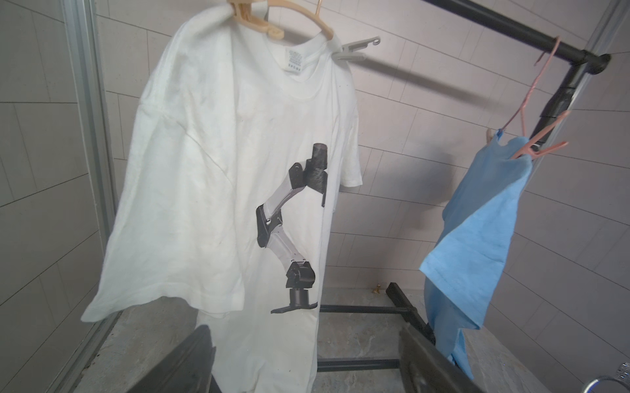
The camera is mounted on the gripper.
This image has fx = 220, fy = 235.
Could you estimate how far the surface at (307, 210) is from the camera? From where the picture was taken, the surface at (307, 210) is about 15.3 inches away.
the depth at the surface at (122, 82)? The surface at (122, 82) is at a depth of 17.5 inches.
From this vantage point, how far off is the surface at (294, 195)? The surface at (294, 195) sits 14.5 inches from the camera.
Does the surface at (397, 163) or the surface at (117, 278) sit farther from the camera? Measured from the camera, the farther of the surface at (397, 163) and the surface at (117, 278) is the surface at (397, 163).
Where along the depth axis is the surface at (54, 231), counting from the camera? In this image, the depth of the surface at (54, 231) is roughly 14.2 inches.
Find the distance between the surface at (246, 72) and the camera. Along the camera's viewing axis, the surface at (246, 72) is 9.3 inches out.
